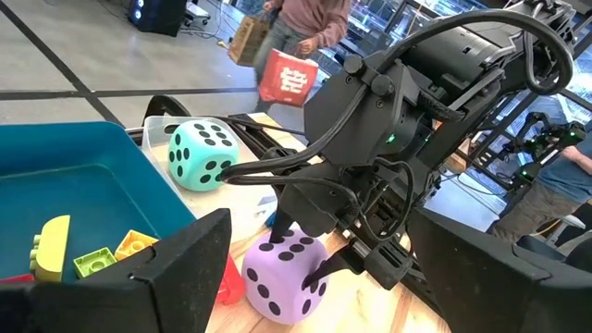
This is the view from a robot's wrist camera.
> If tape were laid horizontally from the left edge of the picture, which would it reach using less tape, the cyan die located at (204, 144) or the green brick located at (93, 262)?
the green brick
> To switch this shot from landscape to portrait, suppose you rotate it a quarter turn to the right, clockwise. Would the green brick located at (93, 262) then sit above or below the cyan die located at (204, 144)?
above
